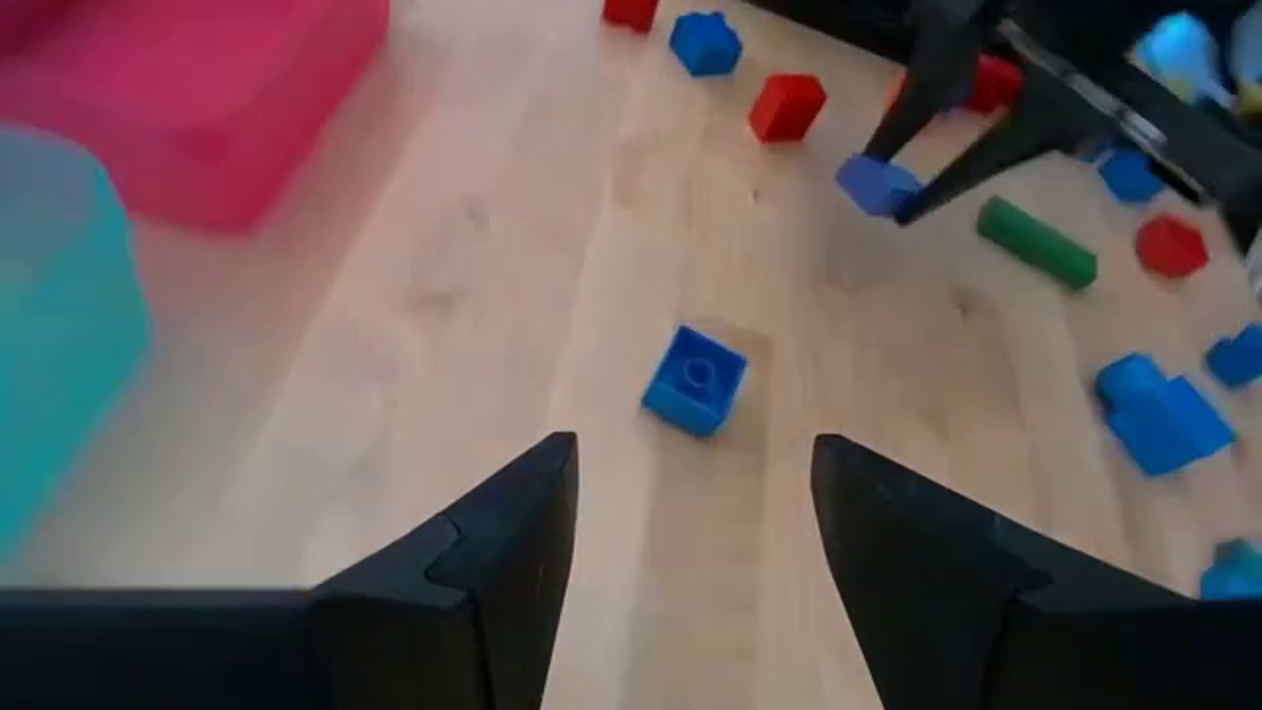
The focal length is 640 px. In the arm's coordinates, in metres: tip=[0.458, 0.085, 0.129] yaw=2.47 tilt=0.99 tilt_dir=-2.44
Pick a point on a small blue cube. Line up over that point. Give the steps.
Small blue cube: pixel (695, 379)
Where the gripper would land: (553, 632)
Offset right in the image ≈ 0.047 m
Offset up in the image ≈ 0.095 m
Image right, in the arm's axes = (cos(yaw), sin(yaw)) = (cos(2.47), sin(2.47)) = (-0.783, 0.622)
Image up, in the arm's axes = (-sin(yaw), cos(yaw)) = (-0.622, -0.783)
Move = offset right × image right + offset up × image up = 0.047 × (-0.783, 0.622) + 0.095 × (-0.622, -0.783) = (-0.096, -0.045) m
Goal = tip + move = (0.458, 0.085) + (-0.096, -0.045) = (0.362, 0.040) m
Distance to move = √((-0.096)² + (-0.045)²) = 0.106 m
Lined up before the move (within 0.02 m)? 0.106 ≥ 0.02, so no
